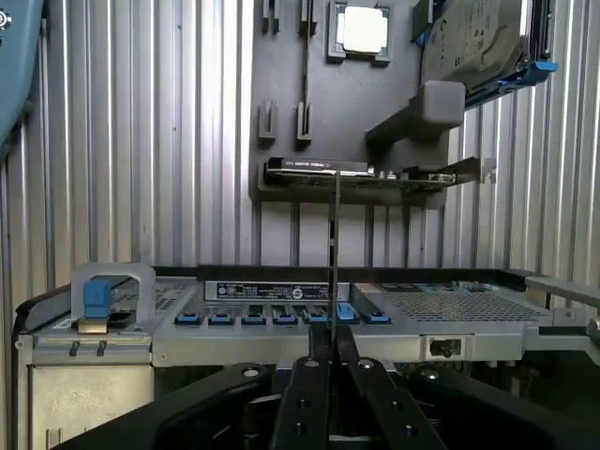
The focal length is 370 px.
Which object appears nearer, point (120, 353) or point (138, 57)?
point (120, 353)

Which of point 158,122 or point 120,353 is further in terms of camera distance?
point 158,122

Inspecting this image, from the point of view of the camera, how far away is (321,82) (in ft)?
1.205

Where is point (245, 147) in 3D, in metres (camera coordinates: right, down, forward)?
(-0.054, -0.082, 0.370)

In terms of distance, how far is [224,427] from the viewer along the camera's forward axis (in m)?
0.094

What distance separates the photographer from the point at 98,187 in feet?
1.166

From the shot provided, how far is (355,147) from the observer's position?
0.375 metres

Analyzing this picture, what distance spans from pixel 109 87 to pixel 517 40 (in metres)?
0.346

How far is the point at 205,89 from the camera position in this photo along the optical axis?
0.363 m

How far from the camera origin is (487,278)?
386 mm

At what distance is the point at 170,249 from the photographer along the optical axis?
36.7 cm

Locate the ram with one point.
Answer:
(336, 271)

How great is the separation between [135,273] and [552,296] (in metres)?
0.341

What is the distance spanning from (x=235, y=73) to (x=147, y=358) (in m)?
0.278

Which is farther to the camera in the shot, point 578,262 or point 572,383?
point 578,262

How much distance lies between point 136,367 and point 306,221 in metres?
0.218

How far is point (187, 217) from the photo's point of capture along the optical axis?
0.367 metres

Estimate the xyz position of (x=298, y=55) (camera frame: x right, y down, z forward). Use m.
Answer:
(-0.001, -0.172, 0.364)
